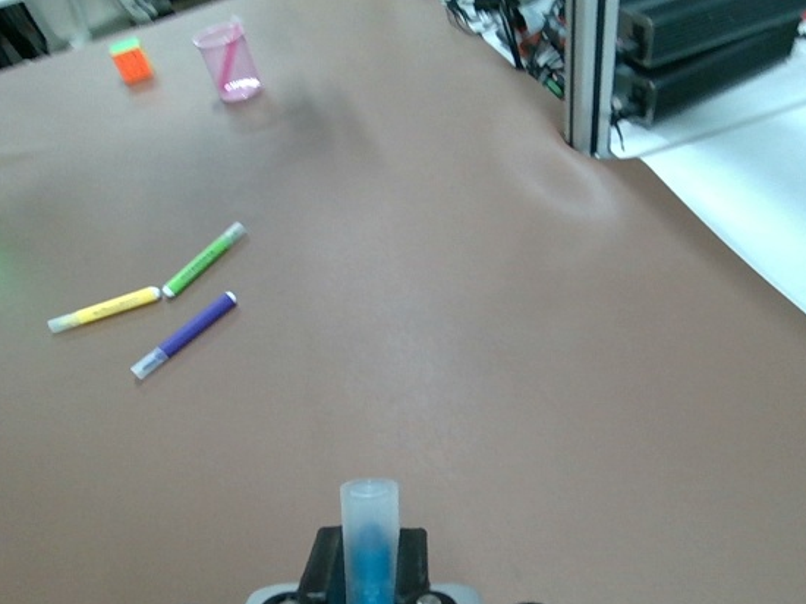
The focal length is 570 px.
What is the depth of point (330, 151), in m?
0.813
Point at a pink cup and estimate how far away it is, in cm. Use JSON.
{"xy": [222, 43], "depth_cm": 92.3}
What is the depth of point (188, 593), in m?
0.415
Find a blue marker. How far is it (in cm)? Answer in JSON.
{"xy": [224, 302], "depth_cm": 61.5}
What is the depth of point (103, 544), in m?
0.456
